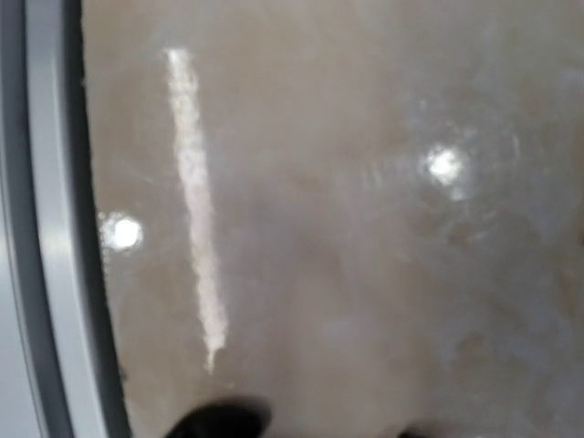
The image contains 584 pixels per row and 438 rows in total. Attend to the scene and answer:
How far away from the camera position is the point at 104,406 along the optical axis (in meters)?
0.101

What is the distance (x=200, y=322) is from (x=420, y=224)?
0.051 metres

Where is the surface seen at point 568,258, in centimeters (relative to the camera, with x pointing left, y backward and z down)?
(-6.0, -9.0, 0.8)

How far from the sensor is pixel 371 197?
9.5cm

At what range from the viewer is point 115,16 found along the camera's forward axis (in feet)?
0.329

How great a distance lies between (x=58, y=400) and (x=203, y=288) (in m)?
0.047

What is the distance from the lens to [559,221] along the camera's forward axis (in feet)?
0.297

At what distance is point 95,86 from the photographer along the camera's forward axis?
0.101 m

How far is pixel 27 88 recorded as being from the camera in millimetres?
102

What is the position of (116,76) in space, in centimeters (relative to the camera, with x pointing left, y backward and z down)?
(3.9, -10.0, -3.3)

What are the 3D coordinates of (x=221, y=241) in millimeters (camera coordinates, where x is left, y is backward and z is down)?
(14, -98, 5)

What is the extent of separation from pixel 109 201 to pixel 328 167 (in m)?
0.049

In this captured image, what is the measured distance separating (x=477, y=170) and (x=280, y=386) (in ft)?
0.203

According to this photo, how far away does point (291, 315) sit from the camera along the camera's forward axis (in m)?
0.096

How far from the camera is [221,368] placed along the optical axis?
0.098 m

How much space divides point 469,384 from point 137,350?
2.88 inches

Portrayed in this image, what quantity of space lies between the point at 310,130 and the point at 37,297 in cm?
7.4

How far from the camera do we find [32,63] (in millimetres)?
102
